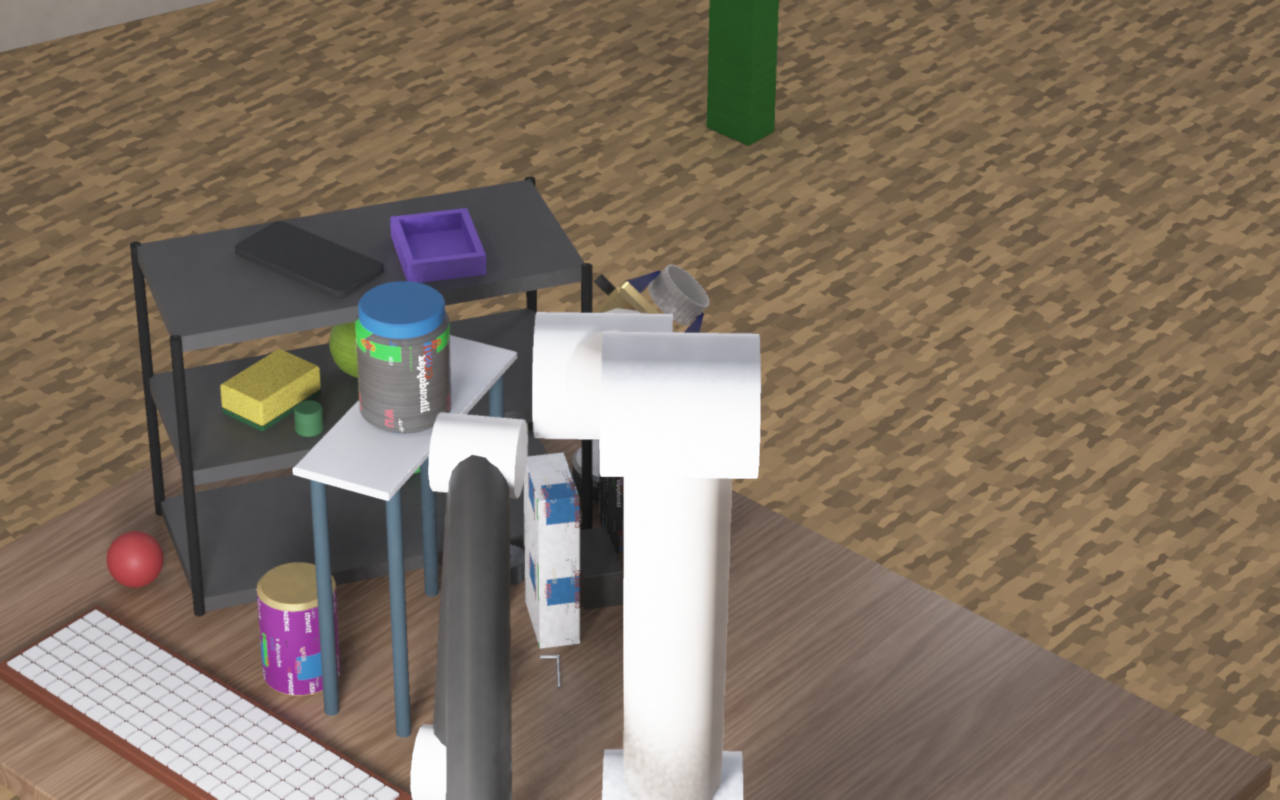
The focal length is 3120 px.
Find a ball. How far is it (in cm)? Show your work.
Pixel: (135, 559)
Opposite edges: (115, 579), (154, 539)
Apparent size = sqrt((154 - 115)**2 + (579 - 539)**2) = 56 px
Real size ~ 5.5 cm
Depth = focal length * real size / apparent size = 3120 * 5.5 / 56 = 306.4 cm
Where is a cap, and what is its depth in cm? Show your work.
Pixel: (678, 295)
Opposite edges: (658, 275), (698, 314)
Apparent size = sqrt((698 - 658)**2 + (314 - 275)**2) = 56 px
Real size ~ 5.1 cm
Depth = focal length * real size / apparent size = 3120 * 5.1 / 56 = 284.1 cm
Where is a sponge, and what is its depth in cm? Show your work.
Pixel: (270, 389)
Opposite edges: (229, 415), (313, 364)
Apparent size = sqrt((313 - 229)**2 + (415 - 364)**2) = 98 px
Real size ~ 9.7 cm
Depth = focal length * real size / apparent size = 3120 * 9.7 / 98 = 308.8 cm
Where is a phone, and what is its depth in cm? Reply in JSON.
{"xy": [309, 259], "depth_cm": 301.1}
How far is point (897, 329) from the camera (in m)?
4.852
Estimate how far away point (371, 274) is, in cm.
299.1
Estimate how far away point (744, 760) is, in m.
2.904
